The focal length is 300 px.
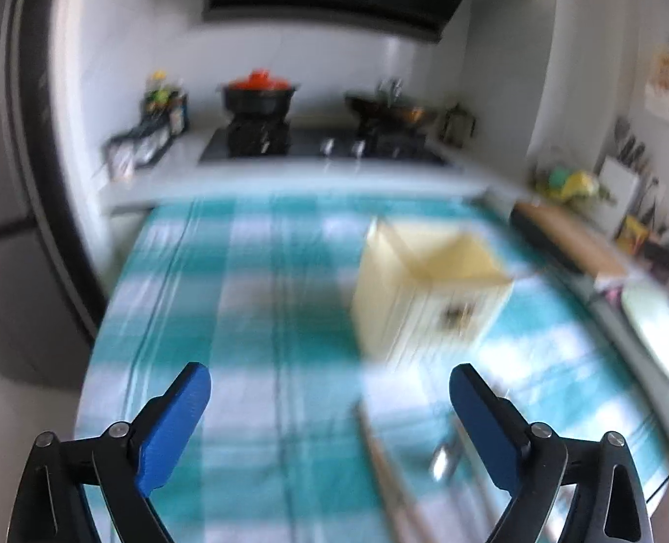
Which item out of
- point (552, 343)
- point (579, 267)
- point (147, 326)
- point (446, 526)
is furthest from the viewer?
point (579, 267)

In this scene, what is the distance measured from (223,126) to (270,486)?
1.17 metres

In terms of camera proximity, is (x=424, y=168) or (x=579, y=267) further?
(x=424, y=168)

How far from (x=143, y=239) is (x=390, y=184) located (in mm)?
570

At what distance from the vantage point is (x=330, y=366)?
349 millimetres

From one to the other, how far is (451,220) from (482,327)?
1.363ft

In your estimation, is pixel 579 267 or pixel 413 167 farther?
pixel 413 167

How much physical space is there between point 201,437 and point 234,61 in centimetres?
115.8

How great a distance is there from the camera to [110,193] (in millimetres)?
547

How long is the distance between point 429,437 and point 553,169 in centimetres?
95.2

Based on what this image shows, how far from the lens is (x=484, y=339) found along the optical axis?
406mm

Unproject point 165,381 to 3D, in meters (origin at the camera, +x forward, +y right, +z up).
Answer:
(0.296, -0.197, -0.127)

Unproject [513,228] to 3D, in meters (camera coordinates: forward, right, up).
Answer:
(0.697, 0.472, 0.118)

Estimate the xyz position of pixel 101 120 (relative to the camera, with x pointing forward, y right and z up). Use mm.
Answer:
(503, -560, 373)

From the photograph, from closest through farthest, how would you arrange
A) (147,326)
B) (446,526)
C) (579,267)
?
(446,526), (147,326), (579,267)

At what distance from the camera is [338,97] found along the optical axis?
42.04 inches

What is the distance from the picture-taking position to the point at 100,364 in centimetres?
29.0

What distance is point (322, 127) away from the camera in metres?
1.04

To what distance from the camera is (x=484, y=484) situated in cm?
23.6

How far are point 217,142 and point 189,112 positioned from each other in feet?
1.06

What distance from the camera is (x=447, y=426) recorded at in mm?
296

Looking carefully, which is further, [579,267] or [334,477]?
[579,267]

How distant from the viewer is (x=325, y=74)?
995mm
